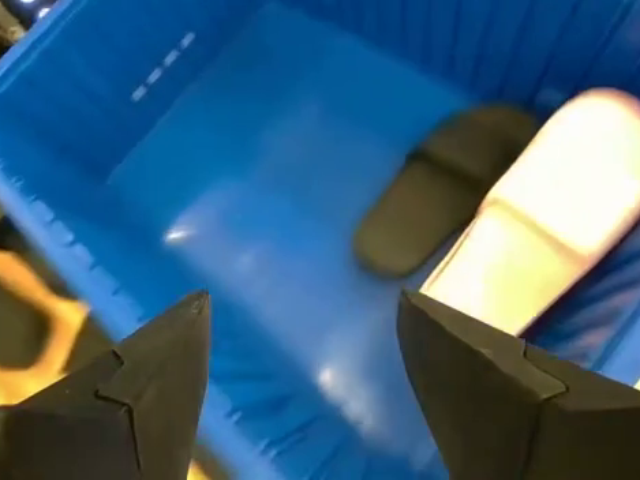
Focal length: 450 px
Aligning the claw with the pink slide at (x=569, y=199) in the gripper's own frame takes 21.9 cm right and 4.1 cm down.
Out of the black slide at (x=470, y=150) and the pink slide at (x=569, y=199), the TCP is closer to the pink slide.
